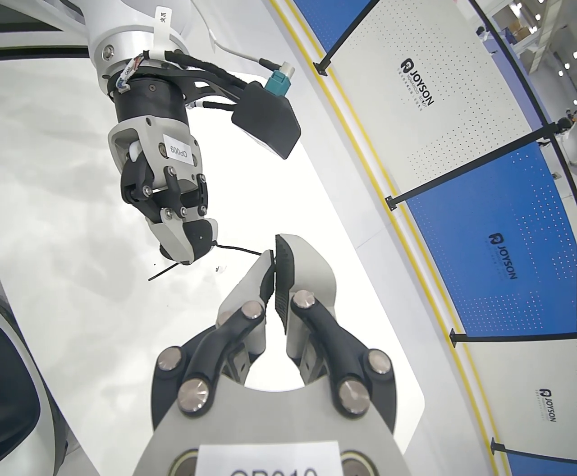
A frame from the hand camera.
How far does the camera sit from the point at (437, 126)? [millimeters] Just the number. 1305
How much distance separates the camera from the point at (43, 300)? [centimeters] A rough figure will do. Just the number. 23
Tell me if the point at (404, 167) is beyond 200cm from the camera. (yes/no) No
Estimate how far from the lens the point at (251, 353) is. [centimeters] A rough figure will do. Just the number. 8
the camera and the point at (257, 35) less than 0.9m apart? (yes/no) No
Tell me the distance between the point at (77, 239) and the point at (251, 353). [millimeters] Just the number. 313
